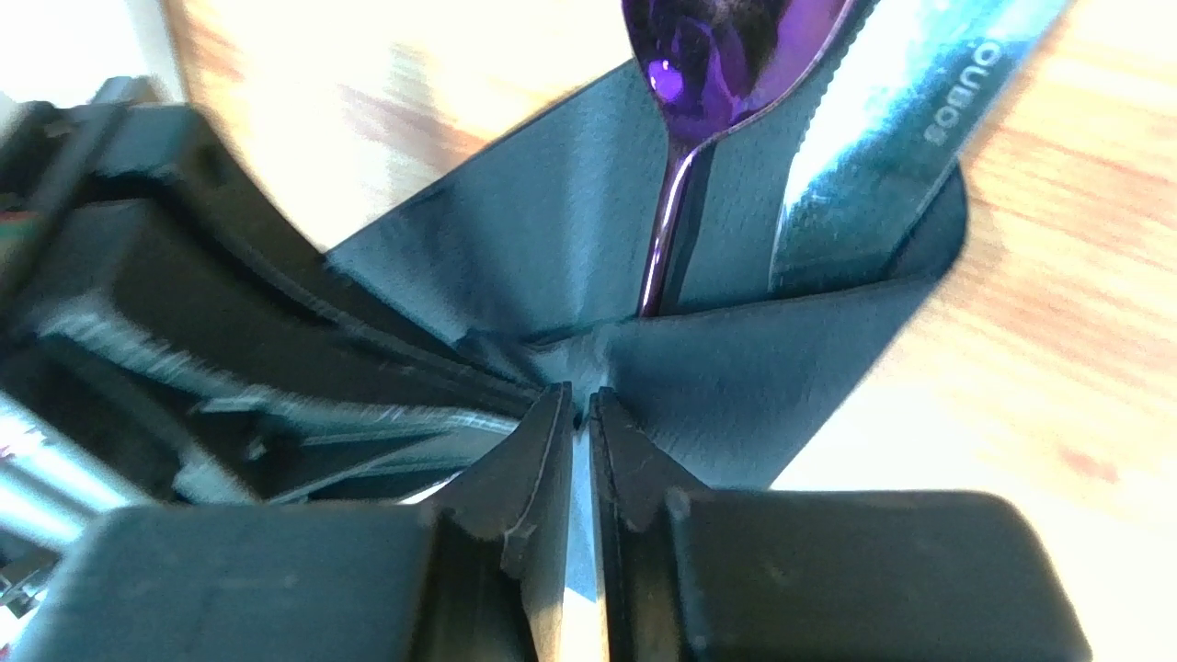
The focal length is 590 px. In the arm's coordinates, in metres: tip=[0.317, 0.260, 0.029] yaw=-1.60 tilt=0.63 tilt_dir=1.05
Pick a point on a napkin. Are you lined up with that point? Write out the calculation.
Napkin: at (553, 262)
Where the gripper would land if it went straight down: (595, 379)
Error right in the image ≈ -0.015 m
Error up in the image ≈ 0.029 m
Image right, in the arm's axes = (cos(yaw), sin(yaw)) = (cos(-1.60), sin(-1.60)) = (-0.029, -1.000)
Image up, in the arm's axes = (-sin(yaw), cos(yaw)) = (1.000, -0.029)
Move = error right × image right + error up × image up = -0.015 × (-0.029, -1.000) + 0.029 × (1.000, -0.029) = (0.029, 0.014) m
New position = tip + move = (0.317, 0.260) + (0.029, 0.014) = (0.346, 0.274) m
Distance to move = √(0.029² + 0.014²) = 0.032 m
Lined up (within 0.02 m)? 0.032 ≥ 0.02, so no
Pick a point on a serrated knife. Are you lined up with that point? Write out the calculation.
Serrated knife: at (898, 124)
Where the gripper would land if it went straight down: (595, 379)
Error right in the image ≈ 0.054 m
Error up in the image ≈ 0.073 m
Image right, in the arm's axes = (cos(yaw), sin(yaw)) = (cos(-1.60), sin(-1.60)) = (-0.029, -1.000)
Image up, in the arm's axes = (-sin(yaw), cos(yaw)) = (1.000, -0.029)
Move = error right × image right + error up × image up = 0.054 × (-0.029, -1.000) + 0.073 × (1.000, -0.029) = (0.071, -0.056) m
New position = tip + move = (0.317, 0.260) + (0.071, -0.056) = (0.388, 0.204) m
Distance to move = √(0.071² + (-0.056)²) = 0.090 m
Lined up (within 0.02 m)? 0.090 ≥ 0.02, so no
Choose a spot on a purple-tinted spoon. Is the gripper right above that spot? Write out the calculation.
Purple-tinted spoon: at (718, 55)
Where the gripper would land if it went straight down: (595, 379)
Error right in the image ≈ 0.025 m
Error up in the image ≈ 0.081 m
Image right, in the arm's axes = (cos(yaw), sin(yaw)) = (cos(-1.60), sin(-1.60)) = (-0.029, -1.000)
Image up, in the arm's axes = (-sin(yaw), cos(yaw)) = (1.000, -0.029)
Move = error right × image right + error up × image up = 0.025 × (-0.029, -1.000) + 0.081 × (1.000, -0.029) = (0.080, -0.027) m
New position = tip + move = (0.317, 0.260) + (0.080, -0.027) = (0.397, 0.233) m
Distance to move = √(0.080² + (-0.027)²) = 0.084 m
Lined up (within 0.02 m)? 0.084 ≥ 0.02, so no
